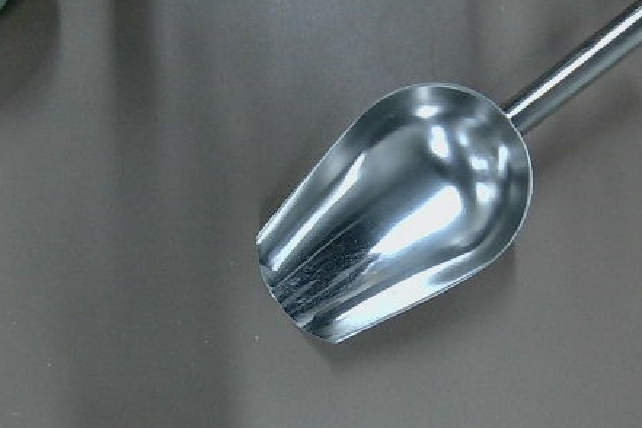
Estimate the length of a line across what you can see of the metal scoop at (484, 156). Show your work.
Actual size ≈ 8.0 cm
Edge pixels: (413, 86), (529, 201)
Size in the image = sqrt((529 - 413)^2 + (201 - 86)^2) = 163 px
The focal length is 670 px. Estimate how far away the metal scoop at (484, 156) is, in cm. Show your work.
Distance = focal length * actual size / size in the image = 670 * 8.0 / 163 = 32.9 cm
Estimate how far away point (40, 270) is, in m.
0.368
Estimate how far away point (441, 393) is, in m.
0.363
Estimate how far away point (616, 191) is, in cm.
36.3
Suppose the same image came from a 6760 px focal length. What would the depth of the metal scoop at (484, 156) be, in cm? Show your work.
Distance = focal length * actual size / size in the image = 6760 * 8.0 / 163 = 331.8 cm
